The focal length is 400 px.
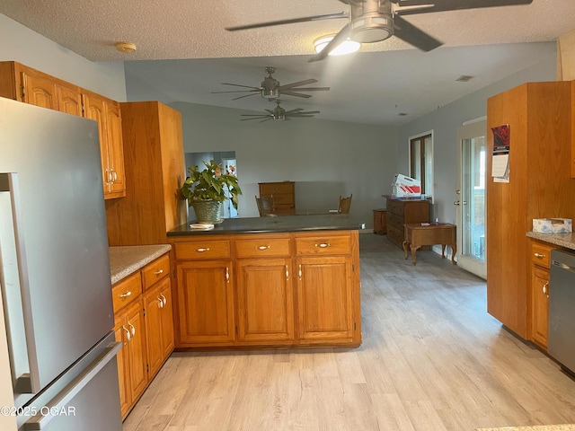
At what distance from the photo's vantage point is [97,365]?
1.62m

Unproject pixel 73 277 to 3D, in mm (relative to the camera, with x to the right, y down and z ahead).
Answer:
(-789, 230, 1485)

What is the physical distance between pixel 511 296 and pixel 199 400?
2.42 m

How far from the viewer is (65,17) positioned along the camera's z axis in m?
2.33

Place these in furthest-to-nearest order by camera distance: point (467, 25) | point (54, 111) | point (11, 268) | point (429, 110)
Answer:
1. point (429, 110)
2. point (467, 25)
3. point (54, 111)
4. point (11, 268)

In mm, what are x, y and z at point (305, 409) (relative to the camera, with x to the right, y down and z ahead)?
(107, 1121, 2336)

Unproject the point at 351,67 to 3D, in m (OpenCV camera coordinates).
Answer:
(0.73, -1.69, 4.61)

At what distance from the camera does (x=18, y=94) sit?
188cm

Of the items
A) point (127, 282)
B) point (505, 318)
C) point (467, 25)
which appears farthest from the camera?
point (505, 318)

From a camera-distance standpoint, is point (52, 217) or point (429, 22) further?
point (429, 22)

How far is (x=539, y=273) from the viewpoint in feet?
9.21

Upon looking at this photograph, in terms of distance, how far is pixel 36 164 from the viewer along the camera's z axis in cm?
131

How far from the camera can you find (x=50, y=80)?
211 centimetres

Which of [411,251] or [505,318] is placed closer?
[505,318]

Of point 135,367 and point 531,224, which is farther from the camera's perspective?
point 531,224

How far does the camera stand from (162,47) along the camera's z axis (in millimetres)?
2910

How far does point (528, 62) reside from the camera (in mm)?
3895

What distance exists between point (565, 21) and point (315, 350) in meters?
2.86

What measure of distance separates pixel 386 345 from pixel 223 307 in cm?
130

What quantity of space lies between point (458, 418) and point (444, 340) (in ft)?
3.52

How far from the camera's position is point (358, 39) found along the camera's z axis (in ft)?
6.52

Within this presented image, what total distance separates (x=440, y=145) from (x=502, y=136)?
3.34m

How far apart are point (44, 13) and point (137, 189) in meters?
1.21
